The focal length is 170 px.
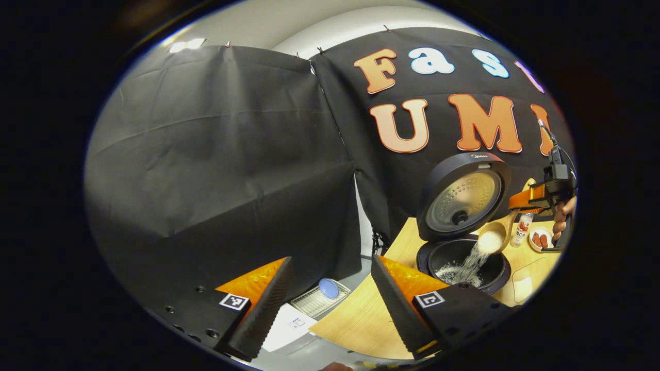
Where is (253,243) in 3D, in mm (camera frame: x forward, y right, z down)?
(562, -295, 254)

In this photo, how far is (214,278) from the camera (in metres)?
0.413

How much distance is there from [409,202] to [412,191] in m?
0.089

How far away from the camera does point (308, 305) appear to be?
956 millimetres

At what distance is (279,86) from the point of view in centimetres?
75.7

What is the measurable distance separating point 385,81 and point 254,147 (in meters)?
0.859

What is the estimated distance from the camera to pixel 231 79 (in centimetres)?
52.4

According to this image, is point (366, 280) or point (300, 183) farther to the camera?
point (300, 183)

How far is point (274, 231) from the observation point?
639 mm

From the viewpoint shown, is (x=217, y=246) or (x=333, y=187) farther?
(x=333, y=187)

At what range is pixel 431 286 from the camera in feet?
0.246

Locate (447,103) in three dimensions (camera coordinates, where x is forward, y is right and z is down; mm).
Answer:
(564, 592, -475)

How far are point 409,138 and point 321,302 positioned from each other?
1.424 m

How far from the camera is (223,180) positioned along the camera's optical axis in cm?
49.5

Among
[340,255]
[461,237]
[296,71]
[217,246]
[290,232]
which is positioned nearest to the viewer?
[461,237]

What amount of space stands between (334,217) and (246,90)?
95.9 cm

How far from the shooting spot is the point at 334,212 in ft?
3.284

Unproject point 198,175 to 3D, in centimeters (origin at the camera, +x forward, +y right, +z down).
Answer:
(42.6, -44.1, -4.2)

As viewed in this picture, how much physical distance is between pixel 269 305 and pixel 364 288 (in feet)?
1.564

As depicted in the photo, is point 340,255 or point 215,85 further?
point 340,255

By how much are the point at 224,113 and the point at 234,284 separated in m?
0.702

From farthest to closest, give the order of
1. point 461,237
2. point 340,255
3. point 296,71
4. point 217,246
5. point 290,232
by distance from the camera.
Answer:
point 340,255, point 296,71, point 290,232, point 217,246, point 461,237

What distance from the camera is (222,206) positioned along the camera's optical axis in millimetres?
475
